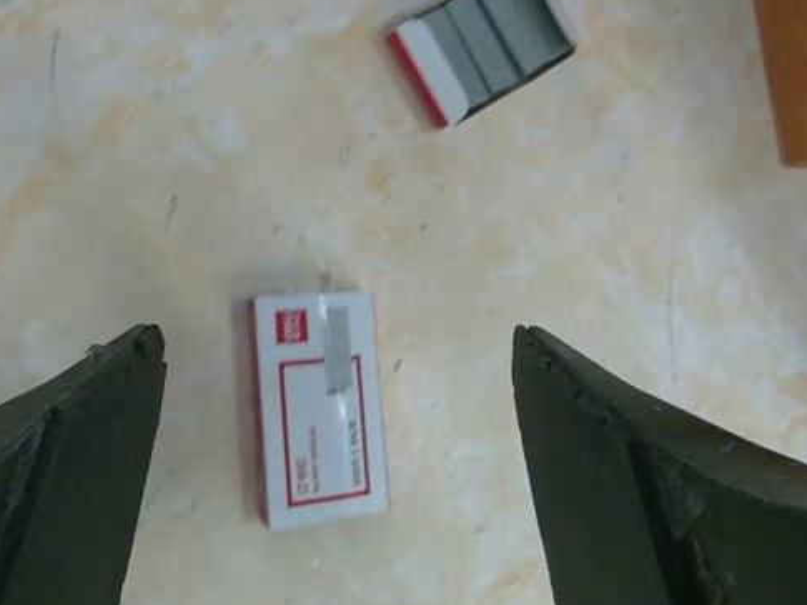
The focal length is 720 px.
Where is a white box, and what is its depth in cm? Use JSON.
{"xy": [311, 328], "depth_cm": 21.9}
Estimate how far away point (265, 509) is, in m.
0.21
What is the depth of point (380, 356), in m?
0.24
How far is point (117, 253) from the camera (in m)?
0.21
